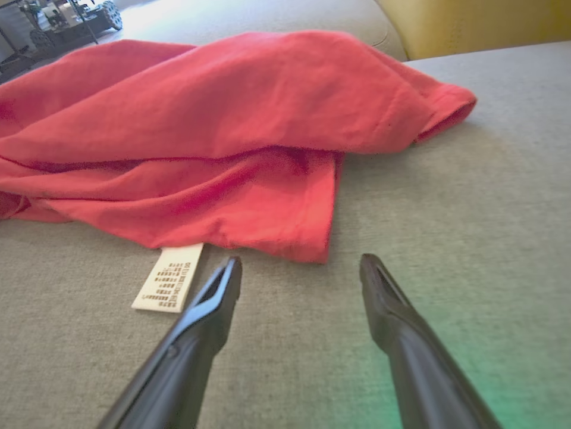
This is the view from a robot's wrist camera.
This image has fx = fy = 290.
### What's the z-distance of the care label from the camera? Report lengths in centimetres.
Approx. 15.7 cm

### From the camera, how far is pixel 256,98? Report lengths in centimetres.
Approx. 16.8 cm

